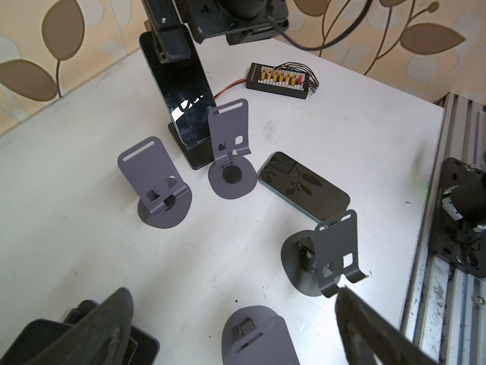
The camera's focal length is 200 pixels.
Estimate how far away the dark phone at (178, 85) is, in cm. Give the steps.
True size ≈ 7.0 cm
Opposite edges: (161, 93), (205, 74)
Size in the image = √((205 − 161)² + (93 − 74)²) = 48 px
Distance from the camera = focal length × true size / size in the image = 200 × 7.0 / 48 = 29.2 cm
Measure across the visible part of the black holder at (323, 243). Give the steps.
True size ≈ 10.0 cm
Opposite edges: (288, 276), (357, 245)
Size in the image = √((357 − 288)² + (276 − 245)²) = 76 px
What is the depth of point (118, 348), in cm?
8.4
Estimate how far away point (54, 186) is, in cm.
34.0
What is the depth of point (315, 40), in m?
0.578
